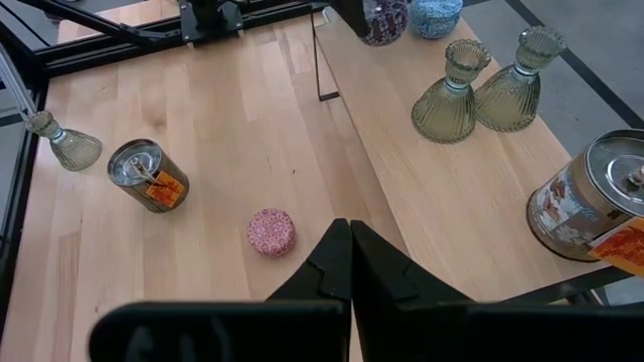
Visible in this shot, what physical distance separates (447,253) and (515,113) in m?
0.170

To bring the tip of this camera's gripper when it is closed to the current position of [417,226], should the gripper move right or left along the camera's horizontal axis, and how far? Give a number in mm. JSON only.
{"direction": "right", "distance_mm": 82}

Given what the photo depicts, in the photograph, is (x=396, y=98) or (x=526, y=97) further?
(x=396, y=98)

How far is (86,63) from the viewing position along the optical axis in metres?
0.659

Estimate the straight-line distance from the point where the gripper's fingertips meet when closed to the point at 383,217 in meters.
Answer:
0.370

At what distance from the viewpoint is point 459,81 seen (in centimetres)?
30.5

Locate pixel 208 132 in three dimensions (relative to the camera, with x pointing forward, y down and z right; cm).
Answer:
(56.6, -8.3, -19.2)

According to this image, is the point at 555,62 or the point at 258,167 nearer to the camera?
the point at 258,167

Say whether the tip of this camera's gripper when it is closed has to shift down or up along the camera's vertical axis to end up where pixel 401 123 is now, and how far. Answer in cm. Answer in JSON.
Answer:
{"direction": "up", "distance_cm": 8.3}

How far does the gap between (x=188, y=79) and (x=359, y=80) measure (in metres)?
0.387

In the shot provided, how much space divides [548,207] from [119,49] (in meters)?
0.776

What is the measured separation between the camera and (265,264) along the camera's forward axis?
1.470ft

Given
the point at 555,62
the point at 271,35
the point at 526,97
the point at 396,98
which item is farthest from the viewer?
the point at 555,62

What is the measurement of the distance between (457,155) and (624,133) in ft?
0.427

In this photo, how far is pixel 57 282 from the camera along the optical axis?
0.459 meters

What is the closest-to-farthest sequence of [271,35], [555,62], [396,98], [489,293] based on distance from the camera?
1. [489,293]
2. [396,98]
3. [271,35]
4. [555,62]

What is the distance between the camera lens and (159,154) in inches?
17.38

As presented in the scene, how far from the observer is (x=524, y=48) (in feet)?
0.954

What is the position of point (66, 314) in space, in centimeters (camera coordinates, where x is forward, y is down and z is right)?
(43.6, 18.2, -34.1)

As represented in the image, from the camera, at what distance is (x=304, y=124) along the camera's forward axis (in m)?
0.559

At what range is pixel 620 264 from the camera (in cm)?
24.7

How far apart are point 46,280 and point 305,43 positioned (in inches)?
23.08

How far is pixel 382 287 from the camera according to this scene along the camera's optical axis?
0.217ft

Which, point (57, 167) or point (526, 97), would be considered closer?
point (526, 97)

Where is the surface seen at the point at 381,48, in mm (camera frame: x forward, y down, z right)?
(424, -172, 82)

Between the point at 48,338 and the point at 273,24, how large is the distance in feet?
2.141

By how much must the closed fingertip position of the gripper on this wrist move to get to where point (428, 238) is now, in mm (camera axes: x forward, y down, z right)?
(191, 36, 91)
